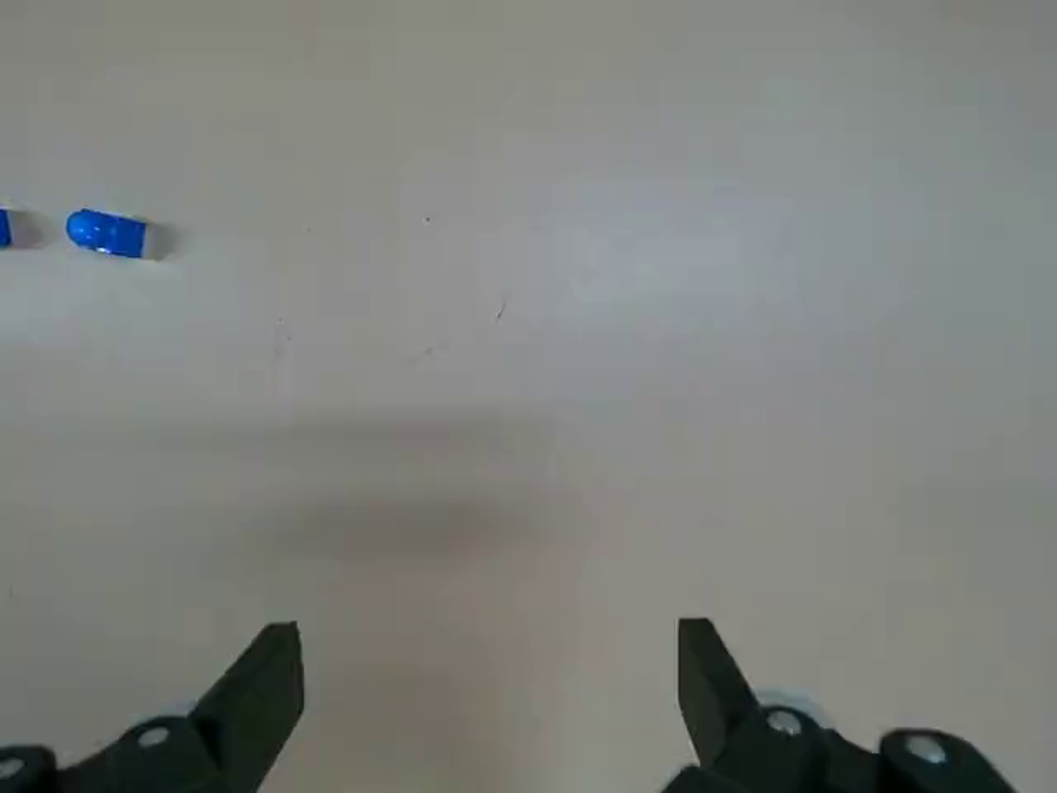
Give me the depth of the blue block at (109, 232). [inches]

19.5 inches

How broad is the blue block at (109, 232)? [inches]

1.2 inches

